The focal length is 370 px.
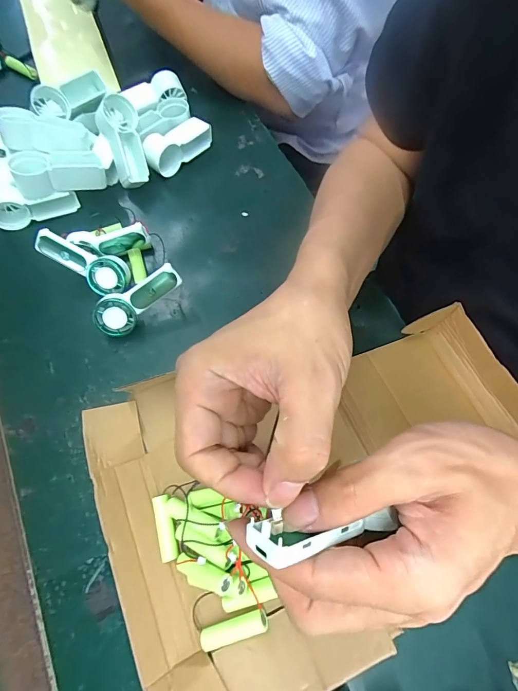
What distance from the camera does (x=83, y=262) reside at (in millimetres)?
376

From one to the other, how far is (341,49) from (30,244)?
1.425 feet

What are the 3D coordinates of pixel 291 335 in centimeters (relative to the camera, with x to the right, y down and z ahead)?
(1.5, -0.5, 17.7)

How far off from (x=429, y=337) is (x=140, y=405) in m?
0.288

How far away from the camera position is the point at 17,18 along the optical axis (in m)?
0.816

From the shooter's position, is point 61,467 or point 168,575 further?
point 61,467

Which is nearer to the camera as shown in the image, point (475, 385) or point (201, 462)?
point (201, 462)

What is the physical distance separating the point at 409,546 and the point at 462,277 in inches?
10.09

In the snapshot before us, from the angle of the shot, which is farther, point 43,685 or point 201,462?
point 43,685

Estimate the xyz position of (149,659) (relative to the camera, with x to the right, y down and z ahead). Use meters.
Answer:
(-0.078, 0.224, 0.264)

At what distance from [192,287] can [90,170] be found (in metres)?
0.173

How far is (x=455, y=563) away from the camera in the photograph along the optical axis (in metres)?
0.141

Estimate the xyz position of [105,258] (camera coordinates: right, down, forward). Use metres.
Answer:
(-0.155, -0.087, 0.372)

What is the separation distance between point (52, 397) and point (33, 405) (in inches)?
0.73

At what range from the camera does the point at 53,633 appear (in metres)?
0.283

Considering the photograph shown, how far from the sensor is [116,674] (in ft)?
0.902

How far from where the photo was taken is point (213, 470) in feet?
0.559

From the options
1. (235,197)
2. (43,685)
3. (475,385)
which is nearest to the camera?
(43,685)

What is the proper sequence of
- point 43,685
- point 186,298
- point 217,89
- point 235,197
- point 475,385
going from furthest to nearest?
point 217,89
point 235,197
point 186,298
point 475,385
point 43,685

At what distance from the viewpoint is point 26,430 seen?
343mm

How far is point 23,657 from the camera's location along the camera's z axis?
0.276m

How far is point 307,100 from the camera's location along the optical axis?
18.91 inches

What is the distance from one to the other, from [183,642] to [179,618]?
1.6cm
